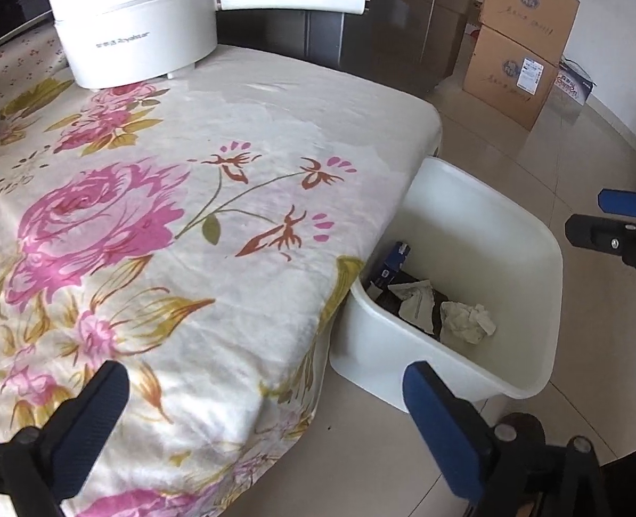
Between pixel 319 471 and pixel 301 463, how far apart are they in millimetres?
29

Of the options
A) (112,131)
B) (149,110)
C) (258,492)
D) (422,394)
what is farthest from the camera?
(258,492)

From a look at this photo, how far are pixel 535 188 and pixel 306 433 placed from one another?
888 mm

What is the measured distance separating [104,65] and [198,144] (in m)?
0.193

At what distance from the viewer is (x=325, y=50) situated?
1.540 feet

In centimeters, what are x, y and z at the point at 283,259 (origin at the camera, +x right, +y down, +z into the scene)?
(-2.1, 0.0, 20.0)

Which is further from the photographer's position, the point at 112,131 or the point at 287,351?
the point at 112,131

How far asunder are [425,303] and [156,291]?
0.374 meters

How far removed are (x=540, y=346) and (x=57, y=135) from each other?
1.846ft

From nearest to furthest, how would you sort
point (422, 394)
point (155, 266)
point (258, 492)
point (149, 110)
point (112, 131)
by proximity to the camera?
point (422, 394), point (155, 266), point (112, 131), point (149, 110), point (258, 492)

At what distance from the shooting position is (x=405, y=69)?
2.268 feet

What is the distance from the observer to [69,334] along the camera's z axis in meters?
0.159

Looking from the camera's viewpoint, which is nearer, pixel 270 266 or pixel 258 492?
pixel 270 266

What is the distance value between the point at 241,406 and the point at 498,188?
83.9 centimetres

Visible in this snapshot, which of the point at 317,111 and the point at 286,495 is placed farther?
the point at 286,495

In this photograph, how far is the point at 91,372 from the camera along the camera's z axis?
0.149 metres

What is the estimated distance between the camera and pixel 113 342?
160mm

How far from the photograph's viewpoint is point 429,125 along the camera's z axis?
31.7cm

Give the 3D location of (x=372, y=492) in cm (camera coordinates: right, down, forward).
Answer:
(9.3, 33.0, 38.0)

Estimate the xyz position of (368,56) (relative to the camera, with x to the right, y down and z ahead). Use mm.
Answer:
(108, -375, 525)

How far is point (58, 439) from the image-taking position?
0.169 ft

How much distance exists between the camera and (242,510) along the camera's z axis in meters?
0.340

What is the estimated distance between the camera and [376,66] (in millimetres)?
571
